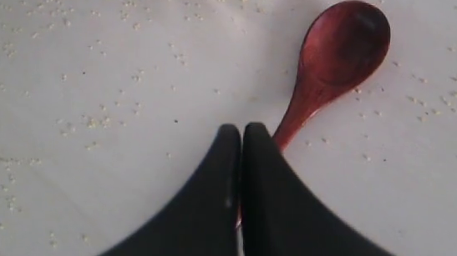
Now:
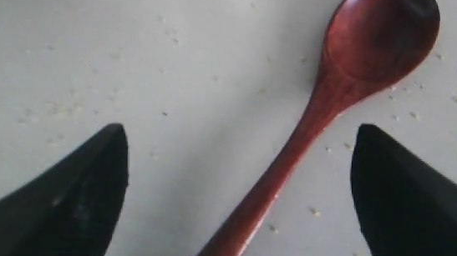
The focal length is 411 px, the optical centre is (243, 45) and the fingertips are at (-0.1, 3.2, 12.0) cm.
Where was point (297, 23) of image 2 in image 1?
[279, 43]
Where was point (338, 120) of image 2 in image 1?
[314, 118]
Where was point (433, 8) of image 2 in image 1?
[384, 25]
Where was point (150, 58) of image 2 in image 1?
[163, 77]
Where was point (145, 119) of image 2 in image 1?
[161, 126]
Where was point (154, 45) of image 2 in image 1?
[165, 66]
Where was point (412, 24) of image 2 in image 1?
[368, 38]
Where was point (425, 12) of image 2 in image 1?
[378, 28]
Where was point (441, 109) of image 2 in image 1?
[399, 107]
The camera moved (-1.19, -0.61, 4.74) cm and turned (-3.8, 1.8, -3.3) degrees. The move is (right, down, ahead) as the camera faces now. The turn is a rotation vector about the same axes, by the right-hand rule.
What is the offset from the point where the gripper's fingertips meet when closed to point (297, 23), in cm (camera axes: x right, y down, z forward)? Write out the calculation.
In image 1: (279, 43)
Lens distortion: small
With the camera's turn undone = (279, 43) rotated by (3.8, -1.8, 3.3) degrees = (267, 17)
Parallax in x = 267 - 297 = -30 px
Pixels from centre = 267 - 243 = 24 px
Depth = (focal length × move right - pixels from centre × move ahead) / parallax = (411 × (-1.19) - 24 × 4.74) / (-30) = (-489.09 - 113.76) / (-30) = -602.85 / (-30) = 20.1 cm
Right of the camera = (x - centre x) × depth / focal length = (297 - 243) × 20.1 / 411 = 2.6 cm
Down from the camera = (y - centre y) × depth / focal length = (23 - 45) × 20.1 / 411 = -1.1 cm
Offset = (right, down, depth) - fingertips = (2.6, -1.1, 20.1) - (-0.1, 3.2, 12.0) = (2.7, -4.3, 8.1) cm
Would the fingertips close on that exact spot? no
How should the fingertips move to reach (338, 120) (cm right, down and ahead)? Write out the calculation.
In image 1: (314, 118)
Lens distortion: small
With the camera's turn undone = (314, 118) rotated by (3.8, -1.8, 3.3) degrees = (297, 93)
Parallax in x = 297 - 338 = -41 px
Pixels from centre = 297 - 243 = 54 px
Depth = (focal length × move right - pixels from centre × move ahead) / parallax = (411 × (-1.19) - 54 × 4.74) / (-41) = (-489.09 - 255.96) / (-41) = -745.05 / (-41) = 18.2 cm
Right of the camera = (x - centre x) × depth / focal length = (338 - 243) × 18.2 / 411 = 4.2 cm
Down from the camera = (y - centre y) × depth / focal length = (120 - 45) × 18.2 / 411 = 3.3 cm
Offset = (right, down, depth) - fingertips = (4.2, 3.3, 18.2) - (-0.1, 3.2, 12.0) = (4.3, 0.1, 6.2) cm
Would the fingertips close on that exact spot? no
